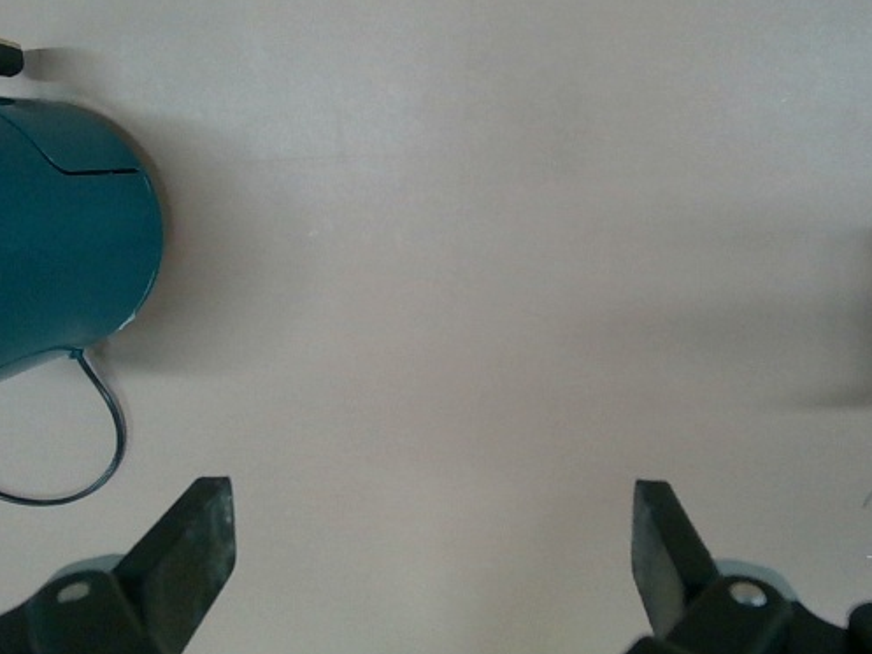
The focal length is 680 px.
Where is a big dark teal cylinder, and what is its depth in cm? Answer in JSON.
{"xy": [35, 216], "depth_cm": 47.9}
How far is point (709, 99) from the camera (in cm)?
58.3
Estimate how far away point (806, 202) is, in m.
0.588
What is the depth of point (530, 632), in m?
0.667
